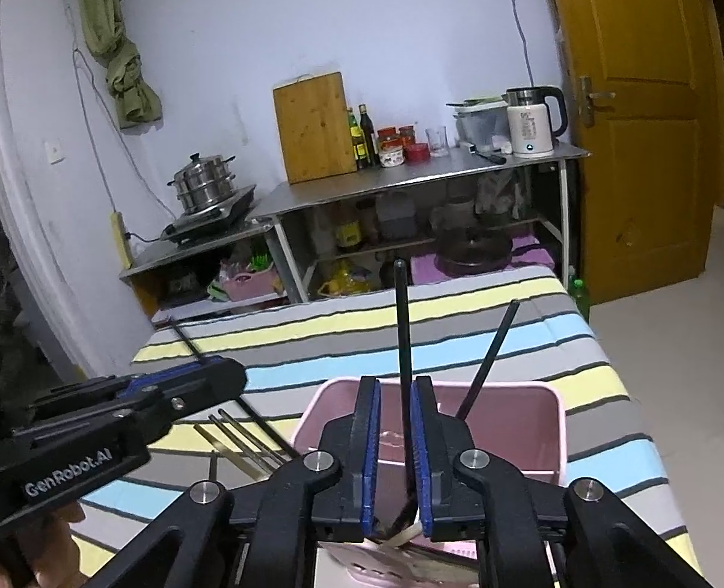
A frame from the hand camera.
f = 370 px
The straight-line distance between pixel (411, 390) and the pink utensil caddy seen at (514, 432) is 0.13 metres.
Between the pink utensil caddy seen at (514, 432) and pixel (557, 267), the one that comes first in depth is the pink utensil caddy seen at (514, 432).
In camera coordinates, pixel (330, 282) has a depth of 1.59 metres.
